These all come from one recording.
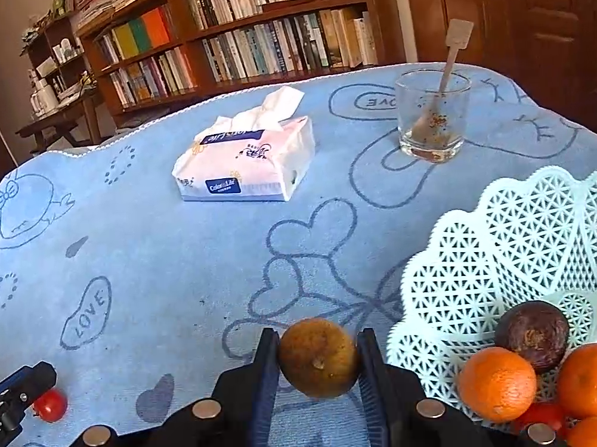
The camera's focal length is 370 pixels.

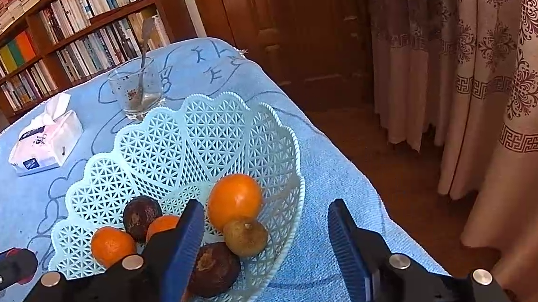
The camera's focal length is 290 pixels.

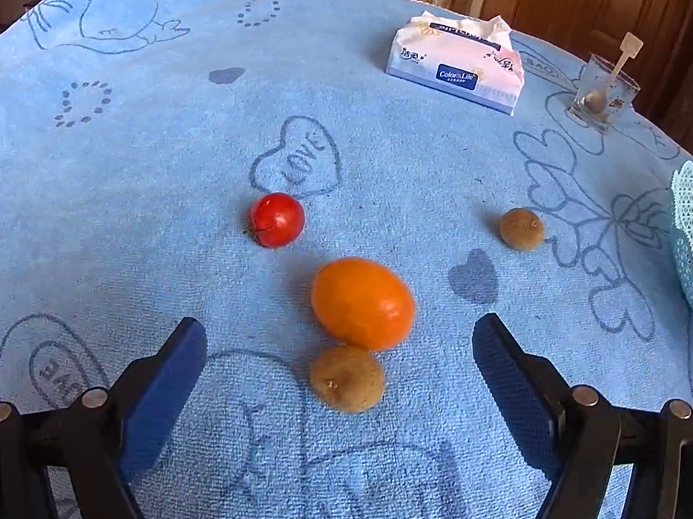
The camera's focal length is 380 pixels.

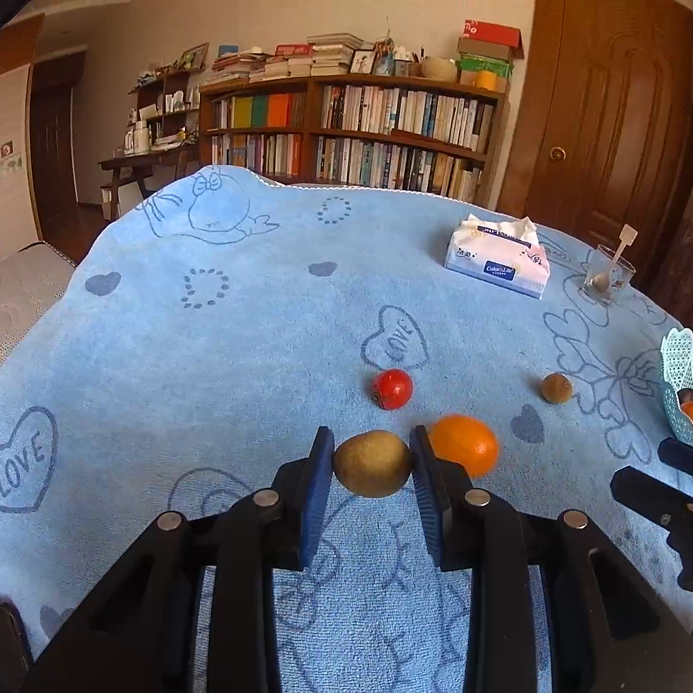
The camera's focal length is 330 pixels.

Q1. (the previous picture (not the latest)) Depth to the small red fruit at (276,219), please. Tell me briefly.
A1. The camera is 6.9 inches from the small red fruit at (276,219).

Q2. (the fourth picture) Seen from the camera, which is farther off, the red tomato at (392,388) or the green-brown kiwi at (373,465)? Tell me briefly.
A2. It's the red tomato.

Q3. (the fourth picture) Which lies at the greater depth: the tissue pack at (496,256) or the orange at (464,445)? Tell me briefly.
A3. The tissue pack, I'd say.

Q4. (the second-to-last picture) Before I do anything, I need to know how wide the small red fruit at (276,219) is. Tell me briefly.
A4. My estimate is 1.1 inches.

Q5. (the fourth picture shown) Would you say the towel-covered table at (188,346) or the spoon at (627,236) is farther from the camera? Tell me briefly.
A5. The spoon is further away.

